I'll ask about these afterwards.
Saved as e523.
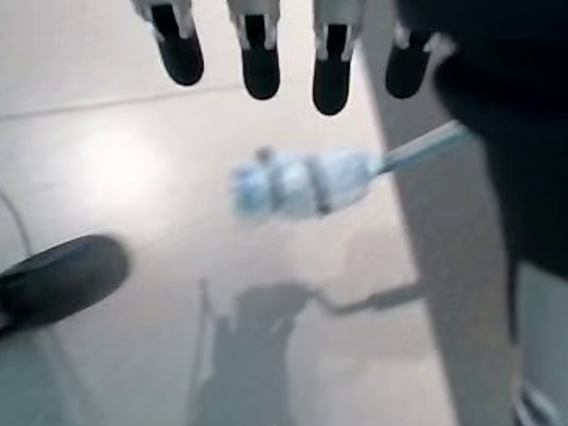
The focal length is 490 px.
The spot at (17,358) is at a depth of 50.5 cm.
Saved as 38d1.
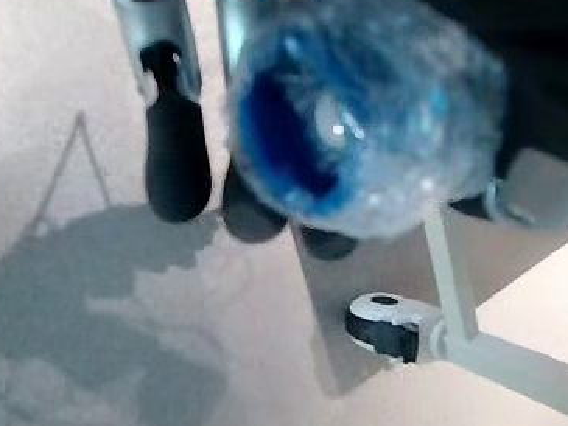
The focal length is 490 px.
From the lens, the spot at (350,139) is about 7.9 cm away.
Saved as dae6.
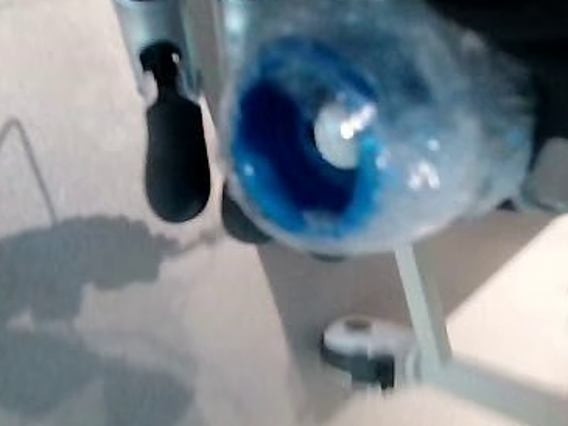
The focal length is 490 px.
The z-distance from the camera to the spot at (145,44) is 12.6 cm.
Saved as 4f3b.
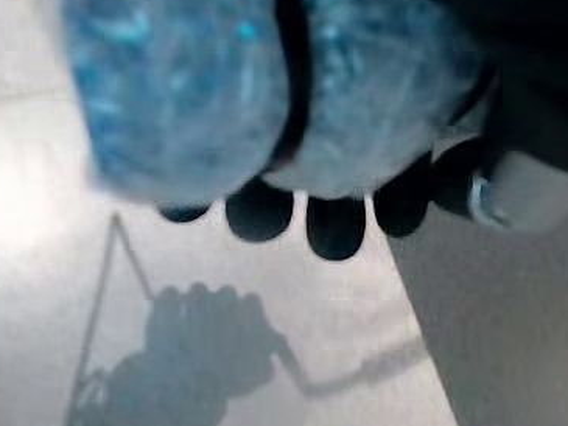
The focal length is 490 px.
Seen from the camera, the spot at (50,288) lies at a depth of 36.0 cm.
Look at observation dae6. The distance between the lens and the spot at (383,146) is 7.9 cm.
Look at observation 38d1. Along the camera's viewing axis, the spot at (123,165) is 57.8 cm out.
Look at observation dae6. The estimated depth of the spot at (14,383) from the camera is 51.1 cm.
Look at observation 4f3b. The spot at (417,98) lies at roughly 8.0 cm from the camera.
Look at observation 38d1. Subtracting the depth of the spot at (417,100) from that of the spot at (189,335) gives 53.2 cm.
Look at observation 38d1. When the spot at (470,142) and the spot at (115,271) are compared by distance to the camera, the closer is the spot at (470,142).
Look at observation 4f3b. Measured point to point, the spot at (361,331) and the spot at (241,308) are 10.9 cm apart.
